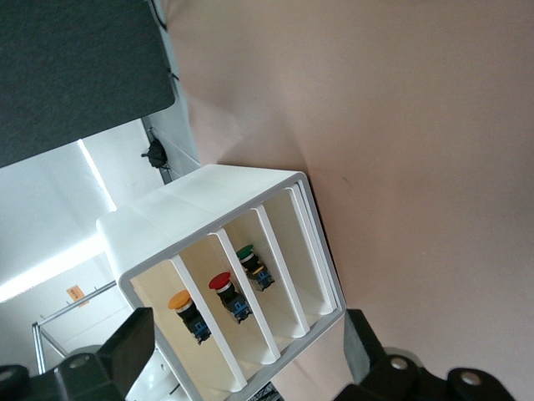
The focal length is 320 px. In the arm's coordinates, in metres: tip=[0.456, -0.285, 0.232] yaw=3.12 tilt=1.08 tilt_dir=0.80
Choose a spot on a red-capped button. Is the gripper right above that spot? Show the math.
Red-capped button: at (221, 279)
Spot straight below the gripper: (477, 149)
Error right in the image: about -0.199 m
Error up in the image: about -0.275 m
Image right, in the arm's axes = (cos(yaw), sin(yaw)) = (cos(3.12), sin(3.12)) = (-1.000, 0.022)
Image up, in the arm's axes = (-sin(yaw), cos(yaw)) = (-0.022, -1.000)
Move = error right * image right + error up * image up = -0.199 * (-1.000, 0.022) + (-0.275) * (-0.022, -1.000) = (0.205, 0.271) m
New position = tip + move = (0.456, -0.285) + (0.205, 0.271) = (0.661, -0.014) m
Distance to move = sqrt(0.205^2 + 0.271^2) = 0.340 m
Lined up (within 0.02 m)? 0.340 >= 0.02, so no
